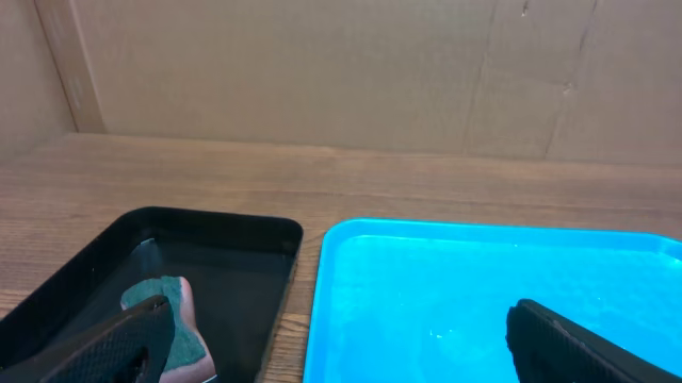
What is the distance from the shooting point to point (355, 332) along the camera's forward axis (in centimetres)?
28.3

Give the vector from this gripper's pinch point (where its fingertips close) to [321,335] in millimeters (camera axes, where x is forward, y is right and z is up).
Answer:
(176, -16, -79)

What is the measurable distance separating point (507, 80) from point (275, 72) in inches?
14.89

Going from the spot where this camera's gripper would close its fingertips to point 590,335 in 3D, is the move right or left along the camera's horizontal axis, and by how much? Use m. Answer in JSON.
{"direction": "right", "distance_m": 0.053}

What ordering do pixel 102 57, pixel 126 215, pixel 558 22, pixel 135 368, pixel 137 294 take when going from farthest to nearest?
pixel 102 57, pixel 558 22, pixel 126 215, pixel 137 294, pixel 135 368

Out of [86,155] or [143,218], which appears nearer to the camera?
[143,218]

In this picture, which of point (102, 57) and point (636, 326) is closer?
point (636, 326)

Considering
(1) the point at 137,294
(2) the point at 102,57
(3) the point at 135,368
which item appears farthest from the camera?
(2) the point at 102,57

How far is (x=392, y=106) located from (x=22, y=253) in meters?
0.52

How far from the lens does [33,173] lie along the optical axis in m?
0.49

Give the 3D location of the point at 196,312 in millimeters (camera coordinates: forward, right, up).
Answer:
(293, -124, -102)

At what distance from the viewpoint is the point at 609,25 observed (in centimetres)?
50.5

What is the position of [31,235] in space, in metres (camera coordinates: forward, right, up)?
(0.373, -0.339, -0.047)

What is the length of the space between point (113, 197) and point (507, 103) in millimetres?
606

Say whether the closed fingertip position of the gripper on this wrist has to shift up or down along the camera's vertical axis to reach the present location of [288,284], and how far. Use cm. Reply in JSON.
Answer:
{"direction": "down", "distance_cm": 4.5}

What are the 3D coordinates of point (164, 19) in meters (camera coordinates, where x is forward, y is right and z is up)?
(0.543, -0.282, 0.274)

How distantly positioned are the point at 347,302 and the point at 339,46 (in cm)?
40.8

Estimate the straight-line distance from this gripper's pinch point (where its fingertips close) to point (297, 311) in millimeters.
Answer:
222

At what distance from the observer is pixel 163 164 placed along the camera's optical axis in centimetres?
52.9

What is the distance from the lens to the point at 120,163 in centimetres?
52.7

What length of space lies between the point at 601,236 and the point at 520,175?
18.3cm

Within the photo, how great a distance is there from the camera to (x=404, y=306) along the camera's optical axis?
309 millimetres

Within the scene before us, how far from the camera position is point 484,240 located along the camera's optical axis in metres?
0.39

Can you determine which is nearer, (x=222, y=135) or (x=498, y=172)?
(x=498, y=172)

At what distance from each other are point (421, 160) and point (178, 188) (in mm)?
378

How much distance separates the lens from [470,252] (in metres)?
0.38

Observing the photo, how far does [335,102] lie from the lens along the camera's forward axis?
591mm
